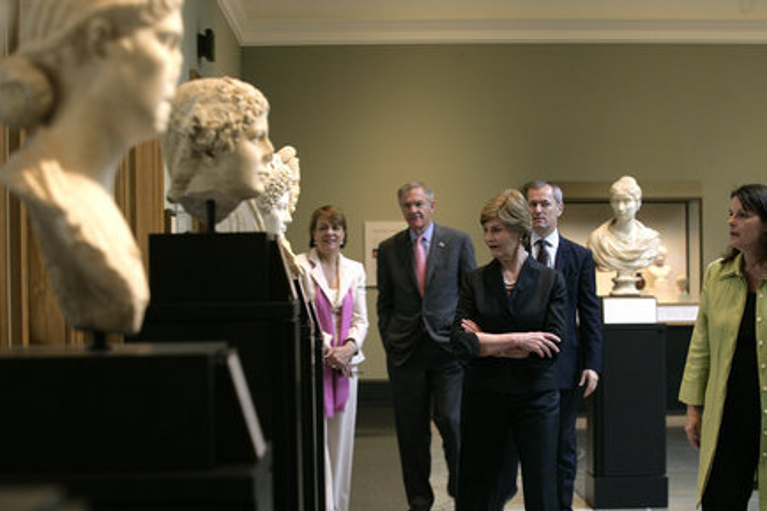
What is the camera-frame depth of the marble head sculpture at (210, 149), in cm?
218.2
